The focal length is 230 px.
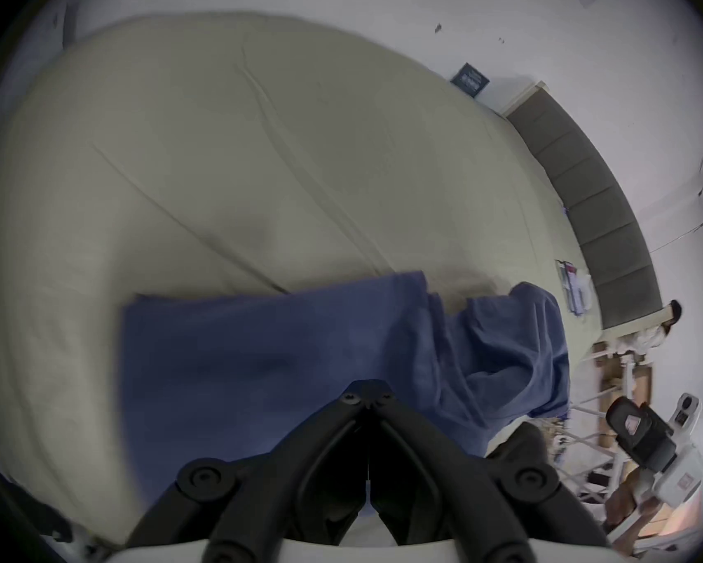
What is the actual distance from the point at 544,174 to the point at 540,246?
559mm

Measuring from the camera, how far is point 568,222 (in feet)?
1.98

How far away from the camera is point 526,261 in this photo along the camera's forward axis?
1.050 ft

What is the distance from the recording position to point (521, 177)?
0.45 m

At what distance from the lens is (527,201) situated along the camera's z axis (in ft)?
1.38

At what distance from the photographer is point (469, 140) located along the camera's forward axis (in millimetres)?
350

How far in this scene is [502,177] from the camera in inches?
14.73

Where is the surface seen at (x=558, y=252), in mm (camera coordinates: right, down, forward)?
(545, -77, 456)

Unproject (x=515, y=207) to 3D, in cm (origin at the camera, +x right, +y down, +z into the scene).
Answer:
(31.1, -14.2, 36.0)

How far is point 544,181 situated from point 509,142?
0.24 meters

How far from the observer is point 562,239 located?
515 millimetres

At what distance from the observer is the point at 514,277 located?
0.917 ft

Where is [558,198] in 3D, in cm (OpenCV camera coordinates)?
(79.3, -32.7, 63.0)

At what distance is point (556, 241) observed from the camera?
473mm
